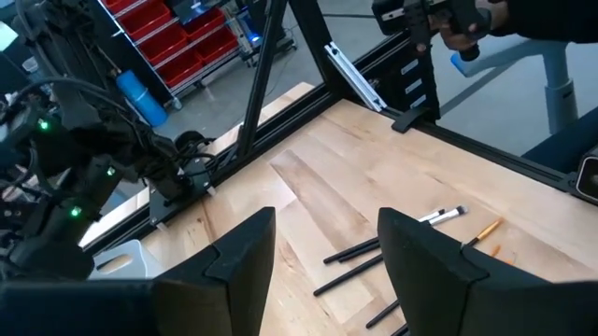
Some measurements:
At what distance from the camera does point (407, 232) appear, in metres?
0.082 meters or so.
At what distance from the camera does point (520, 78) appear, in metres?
1.639 meters or so.
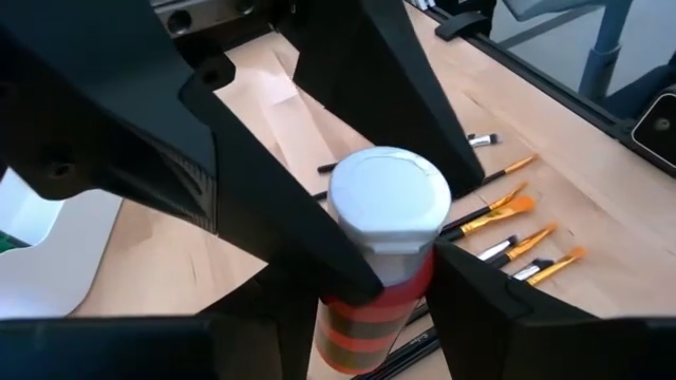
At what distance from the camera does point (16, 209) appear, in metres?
0.355 meters or so.
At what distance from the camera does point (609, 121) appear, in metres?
0.280 meters or so.
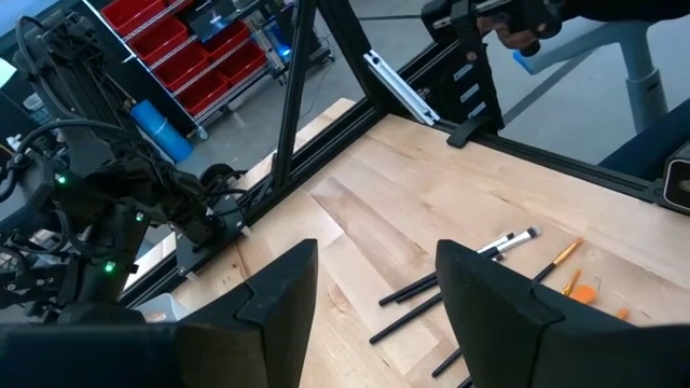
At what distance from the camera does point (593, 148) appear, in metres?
1.348 meters or so.
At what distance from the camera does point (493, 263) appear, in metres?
0.084 meters or so.
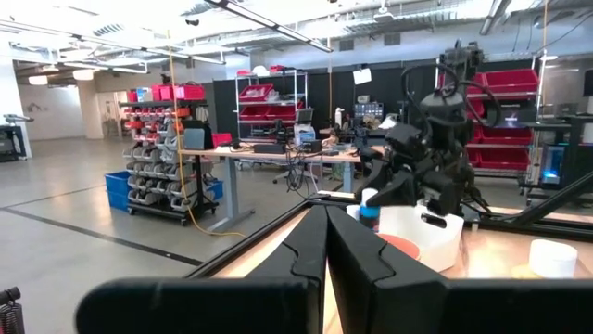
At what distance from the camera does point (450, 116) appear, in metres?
0.468 meters or so.
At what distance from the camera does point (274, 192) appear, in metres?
4.032 meters or so.
